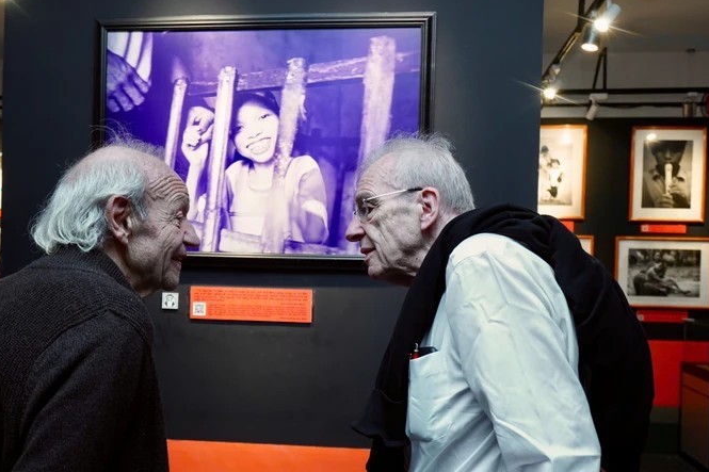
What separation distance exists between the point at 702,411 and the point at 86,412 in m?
5.62

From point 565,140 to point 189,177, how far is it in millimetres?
4486

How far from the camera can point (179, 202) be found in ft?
4.66

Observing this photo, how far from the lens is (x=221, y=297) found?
2.76 m

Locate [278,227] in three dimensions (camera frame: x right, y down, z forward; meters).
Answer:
(-0.32, -0.04, 2.68)

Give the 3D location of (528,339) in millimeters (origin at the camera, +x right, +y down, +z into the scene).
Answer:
(288, 172, 1044)

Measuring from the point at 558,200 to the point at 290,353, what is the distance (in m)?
4.22

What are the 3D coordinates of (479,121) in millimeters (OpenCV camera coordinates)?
(523, -478, 2640)

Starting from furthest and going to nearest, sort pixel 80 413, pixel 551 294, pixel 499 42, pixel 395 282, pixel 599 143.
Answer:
pixel 599 143, pixel 499 42, pixel 395 282, pixel 551 294, pixel 80 413

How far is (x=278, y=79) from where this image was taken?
2.69 metres

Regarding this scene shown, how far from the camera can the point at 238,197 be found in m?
2.69

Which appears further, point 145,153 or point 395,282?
point 395,282

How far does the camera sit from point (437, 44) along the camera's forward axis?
2.66m

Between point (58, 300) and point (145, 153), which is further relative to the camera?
point (145, 153)

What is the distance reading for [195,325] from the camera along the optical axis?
9.14ft

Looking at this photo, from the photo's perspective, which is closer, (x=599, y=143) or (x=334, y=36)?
(x=334, y=36)

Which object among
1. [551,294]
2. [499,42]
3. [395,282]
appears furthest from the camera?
[499,42]

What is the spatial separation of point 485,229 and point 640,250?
5.53 meters

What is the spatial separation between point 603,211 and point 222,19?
4630 millimetres

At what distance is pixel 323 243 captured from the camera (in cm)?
265

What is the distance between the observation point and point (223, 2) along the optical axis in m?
2.78

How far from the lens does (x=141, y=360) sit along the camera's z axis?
1022 mm

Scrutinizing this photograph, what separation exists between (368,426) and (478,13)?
194 centimetres
